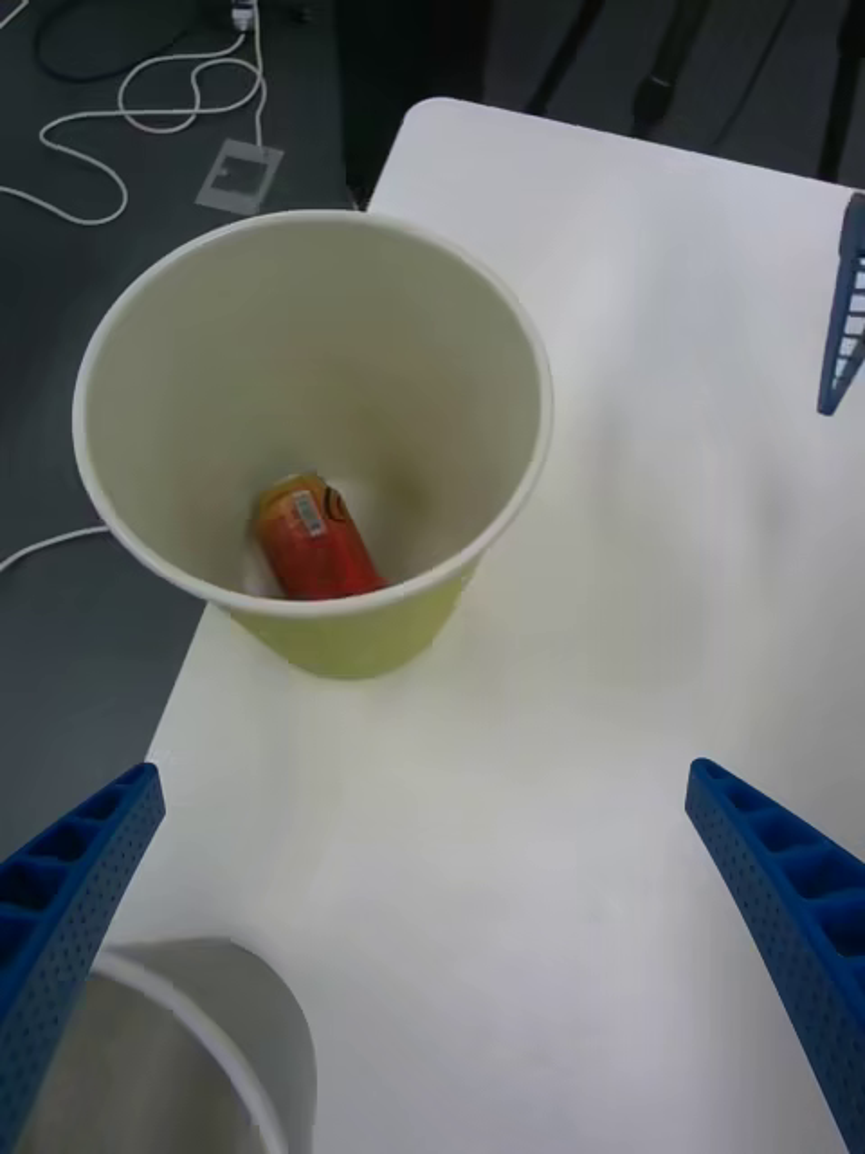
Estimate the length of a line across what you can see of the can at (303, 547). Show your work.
True size: about 6.2 cm
Endpoints: (271, 564), (353, 522)
Apparent size = sqrt((353 - 271)^2 + (564 - 522)^2) = 92 px
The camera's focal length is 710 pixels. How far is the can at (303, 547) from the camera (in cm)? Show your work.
Depth = focal length * true size / apparent size = 710 * 6.2 / 92 = 47.8 cm
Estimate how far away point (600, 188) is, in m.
0.70
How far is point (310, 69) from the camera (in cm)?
185.5
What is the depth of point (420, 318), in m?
0.38
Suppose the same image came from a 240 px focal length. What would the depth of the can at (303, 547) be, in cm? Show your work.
Depth = focal length * true size / apparent size = 240 * 6.2 / 92 = 16.2 cm
